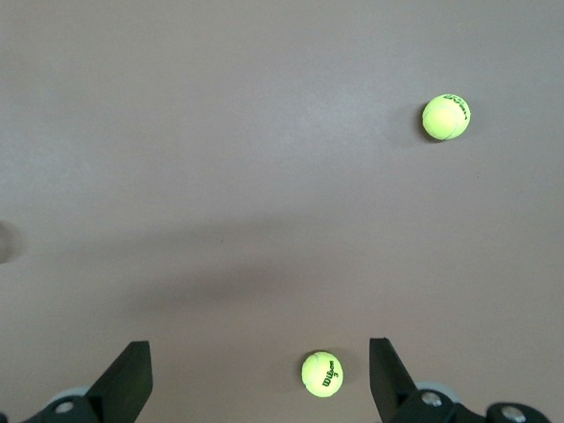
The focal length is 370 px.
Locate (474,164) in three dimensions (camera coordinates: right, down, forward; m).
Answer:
(0.312, -0.076, 0.597)

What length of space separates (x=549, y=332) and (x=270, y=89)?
0.63 m

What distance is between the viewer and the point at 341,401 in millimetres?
659

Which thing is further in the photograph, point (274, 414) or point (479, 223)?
point (274, 414)

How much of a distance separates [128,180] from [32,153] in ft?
0.54

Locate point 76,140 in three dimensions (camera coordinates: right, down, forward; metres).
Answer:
(-0.336, -0.116, 0.604)

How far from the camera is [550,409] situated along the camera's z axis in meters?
0.65

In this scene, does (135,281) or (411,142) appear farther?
(135,281)

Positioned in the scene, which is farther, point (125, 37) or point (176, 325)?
point (176, 325)

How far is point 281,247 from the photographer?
62.2cm

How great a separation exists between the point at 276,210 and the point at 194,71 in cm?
25.7

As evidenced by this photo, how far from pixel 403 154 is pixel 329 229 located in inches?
6.70

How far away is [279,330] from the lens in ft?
2.11

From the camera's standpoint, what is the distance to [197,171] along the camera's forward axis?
607 mm

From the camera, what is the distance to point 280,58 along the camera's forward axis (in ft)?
1.90

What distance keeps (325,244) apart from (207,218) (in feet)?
0.66

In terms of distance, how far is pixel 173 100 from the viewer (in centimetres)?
59.2

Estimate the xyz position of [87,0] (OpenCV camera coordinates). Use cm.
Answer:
(-30.3, -32.9, 57.4)

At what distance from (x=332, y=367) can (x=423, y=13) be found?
1.899 ft

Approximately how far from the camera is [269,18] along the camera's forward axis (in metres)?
0.57

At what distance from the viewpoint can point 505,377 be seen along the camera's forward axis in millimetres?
646
